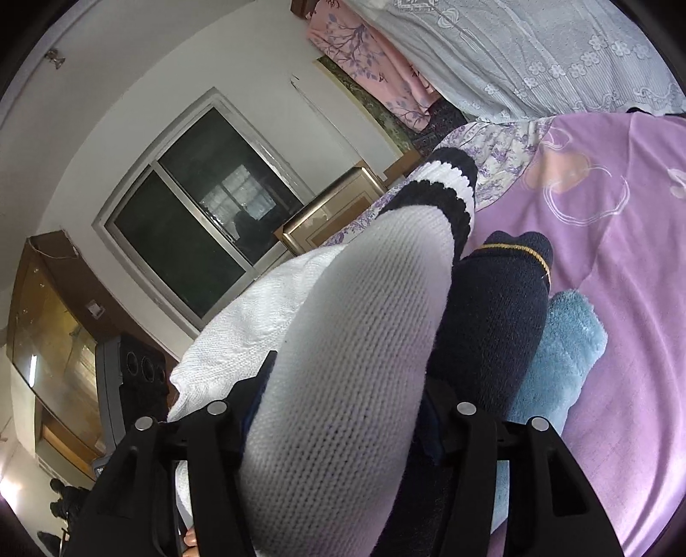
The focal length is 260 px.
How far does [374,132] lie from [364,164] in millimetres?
227

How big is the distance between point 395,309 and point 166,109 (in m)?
1.801

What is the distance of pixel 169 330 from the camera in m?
1.427

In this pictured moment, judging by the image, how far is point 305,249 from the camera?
4.912 ft

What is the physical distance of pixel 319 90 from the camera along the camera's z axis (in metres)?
1.182

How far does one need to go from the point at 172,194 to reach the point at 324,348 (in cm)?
173.1

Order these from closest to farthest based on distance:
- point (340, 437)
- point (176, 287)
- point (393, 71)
point (340, 437) < point (393, 71) < point (176, 287)

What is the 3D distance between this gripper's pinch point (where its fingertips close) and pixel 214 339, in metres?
0.096

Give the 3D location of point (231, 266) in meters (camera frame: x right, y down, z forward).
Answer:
(-0.724, -0.164, 1.576)

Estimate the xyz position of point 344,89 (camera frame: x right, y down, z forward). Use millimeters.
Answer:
(-6, -1176, 1206)

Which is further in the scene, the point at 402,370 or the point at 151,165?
the point at 151,165

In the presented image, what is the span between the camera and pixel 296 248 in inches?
58.41

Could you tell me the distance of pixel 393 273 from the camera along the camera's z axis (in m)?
0.095

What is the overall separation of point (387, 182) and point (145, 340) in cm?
184.6

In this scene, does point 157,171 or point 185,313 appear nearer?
point 157,171

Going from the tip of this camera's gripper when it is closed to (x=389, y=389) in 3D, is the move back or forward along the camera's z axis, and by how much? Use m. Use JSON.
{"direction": "back", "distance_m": 0.050}

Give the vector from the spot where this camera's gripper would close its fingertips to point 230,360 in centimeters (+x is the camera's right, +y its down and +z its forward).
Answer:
(-7.3, 0.6, 2.1)

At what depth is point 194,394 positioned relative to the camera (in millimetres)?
136

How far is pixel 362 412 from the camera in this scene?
73 millimetres

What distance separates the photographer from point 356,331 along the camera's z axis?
0.084m

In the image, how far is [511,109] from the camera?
54.5cm

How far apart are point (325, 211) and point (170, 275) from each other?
109.8 centimetres

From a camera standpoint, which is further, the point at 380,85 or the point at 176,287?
the point at 176,287

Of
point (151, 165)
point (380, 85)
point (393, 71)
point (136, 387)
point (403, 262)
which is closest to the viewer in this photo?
point (403, 262)

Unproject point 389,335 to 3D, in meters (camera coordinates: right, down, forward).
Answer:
(0.014, 0.014, 0.085)

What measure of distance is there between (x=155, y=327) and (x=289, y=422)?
180.1 cm

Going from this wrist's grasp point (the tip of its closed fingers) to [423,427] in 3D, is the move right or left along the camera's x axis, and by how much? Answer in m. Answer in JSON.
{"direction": "right", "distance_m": 0.026}
